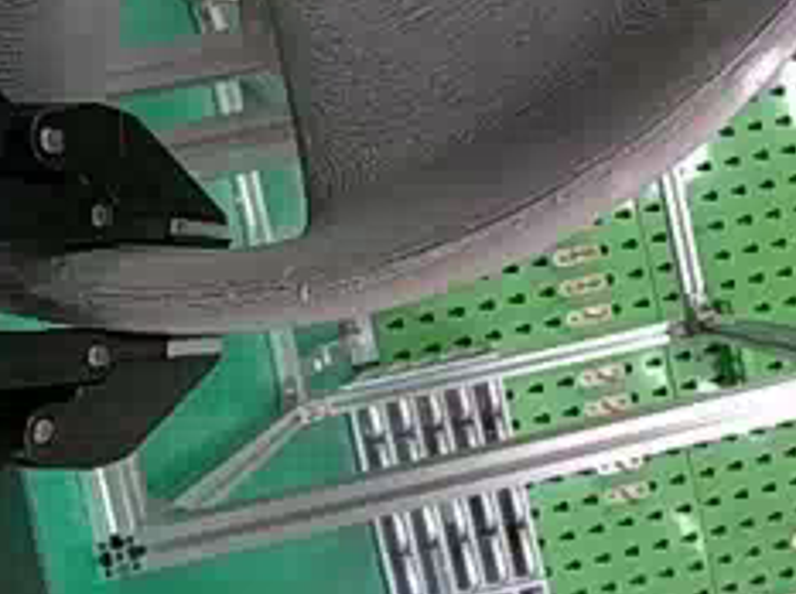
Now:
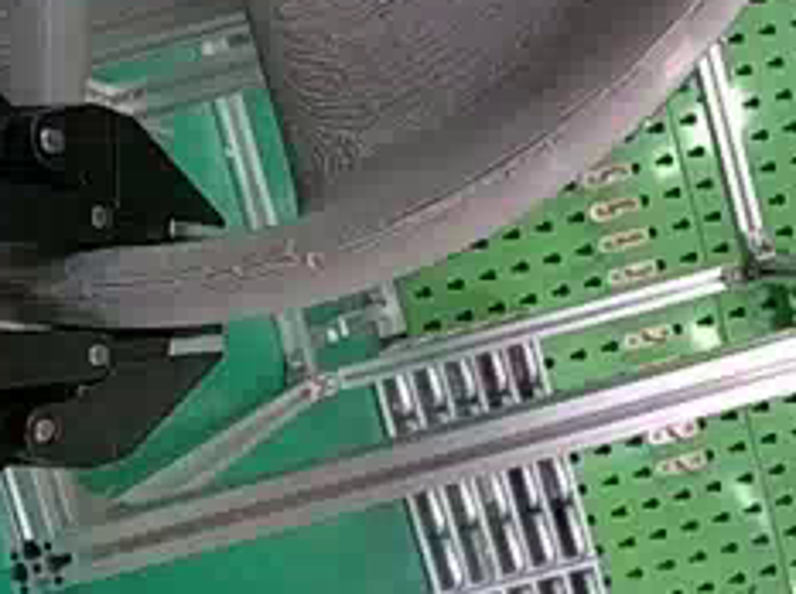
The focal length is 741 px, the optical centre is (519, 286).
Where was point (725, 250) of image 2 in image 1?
[674, 300]
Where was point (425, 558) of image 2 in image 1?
[386, 573]
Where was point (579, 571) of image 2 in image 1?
[528, 589]
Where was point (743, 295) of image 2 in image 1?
[687, 344]
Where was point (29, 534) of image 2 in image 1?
[114, 528]
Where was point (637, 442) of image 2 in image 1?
[588, 472]
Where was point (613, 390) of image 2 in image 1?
[574, 434]
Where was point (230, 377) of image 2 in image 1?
[239, 403]
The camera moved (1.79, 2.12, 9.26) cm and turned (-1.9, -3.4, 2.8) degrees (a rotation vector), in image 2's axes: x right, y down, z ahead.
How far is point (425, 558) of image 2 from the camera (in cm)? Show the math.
Same point in image 1: (386, 573)
Lens distortion: small
With the camera's turn undone = (386, 573) rotated by (1.9, 3.4, -2.8) degrees = (446, 548)
Parallax in x = 446 - 425 = 21 px
Pixels from centre = 446 - 519 = -73 px
Depth = (focal length * move right - pixels from centre * move ahead) / parallax = (741 * 1.79 - (-73) * 9.26) / 21 = (1326.39 - (-675.98)) / 21 = 2002.37 / 21 = 95.4 cm
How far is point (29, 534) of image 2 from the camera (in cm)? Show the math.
Same point in image 1: (114, 528)
Lens distortion: small
With the camera's turn undone = (114, 528) rotated by (1.9, 3.4, -2.8) degrees = (184, 512)
Parallax in x = 184 - 29 = 155 px
Pixels from centre = 184 - 519 = -335 px
Depth = (focal length * move right - pixels from centre * move ahead) / parallax = (741 * 1.79 - (-335) * 9.26) / 155 = (1326.39 - (-3102.1)) / 155 = 4428.49 / 155 = 28.6 cm
